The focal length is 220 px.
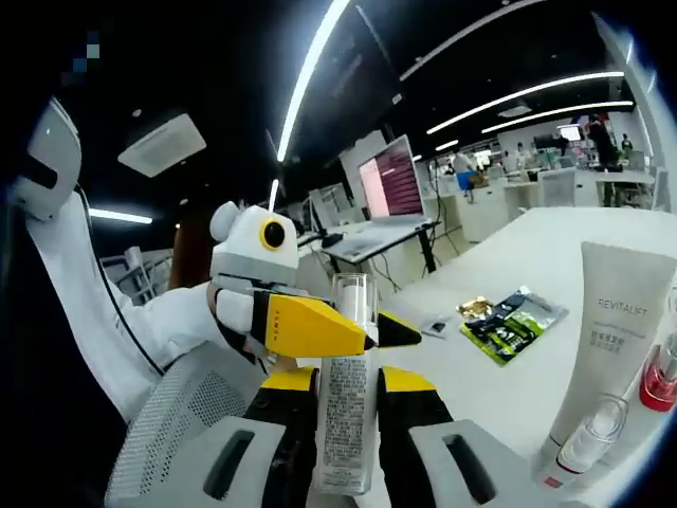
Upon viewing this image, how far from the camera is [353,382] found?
3.78 inches

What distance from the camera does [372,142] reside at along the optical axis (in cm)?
432.6

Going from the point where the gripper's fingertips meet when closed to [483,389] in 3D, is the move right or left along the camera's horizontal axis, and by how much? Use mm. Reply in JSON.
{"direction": "right", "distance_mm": 142}

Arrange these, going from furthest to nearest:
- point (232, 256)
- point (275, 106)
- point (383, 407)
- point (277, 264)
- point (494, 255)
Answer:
1. point (275, 106)
2. point (494, 255)
3. point (277, 264)
4. point (232, 256)
5. point (383, 407)

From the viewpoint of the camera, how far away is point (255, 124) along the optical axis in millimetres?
2414

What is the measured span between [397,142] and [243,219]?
54.8cm

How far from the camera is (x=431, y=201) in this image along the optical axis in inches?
137.24

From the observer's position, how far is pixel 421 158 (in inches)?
190.72

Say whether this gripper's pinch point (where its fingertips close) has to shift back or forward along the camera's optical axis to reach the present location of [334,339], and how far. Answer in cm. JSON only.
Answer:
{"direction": "back", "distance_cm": 3.7}

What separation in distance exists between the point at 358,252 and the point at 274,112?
2838 mm

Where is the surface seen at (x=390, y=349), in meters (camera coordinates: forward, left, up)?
(0.350, -0.064, -0.141)

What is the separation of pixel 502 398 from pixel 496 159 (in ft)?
19.213

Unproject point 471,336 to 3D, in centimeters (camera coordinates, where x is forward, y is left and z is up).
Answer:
(29.6, -18.2, -10.9)

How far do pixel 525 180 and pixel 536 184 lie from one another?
232 mm

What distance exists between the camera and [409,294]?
1.702ft

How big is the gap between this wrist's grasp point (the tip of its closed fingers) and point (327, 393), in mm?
42

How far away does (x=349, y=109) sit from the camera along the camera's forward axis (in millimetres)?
566

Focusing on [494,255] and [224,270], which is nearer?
[224,270]

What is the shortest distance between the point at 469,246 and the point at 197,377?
3.155 m

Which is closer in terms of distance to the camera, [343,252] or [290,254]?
[290,254]

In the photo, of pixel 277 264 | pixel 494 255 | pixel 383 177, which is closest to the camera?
pixel 277 264

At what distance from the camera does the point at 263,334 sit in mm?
107

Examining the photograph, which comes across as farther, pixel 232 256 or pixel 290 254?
pixel 290 254

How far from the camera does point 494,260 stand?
1.650 ft

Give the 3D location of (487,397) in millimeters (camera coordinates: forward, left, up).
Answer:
(187, -152, -150)

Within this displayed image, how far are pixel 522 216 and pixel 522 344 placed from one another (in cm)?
81.8

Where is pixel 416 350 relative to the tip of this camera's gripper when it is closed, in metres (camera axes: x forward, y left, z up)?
(0.196, -0.089, -0.079)
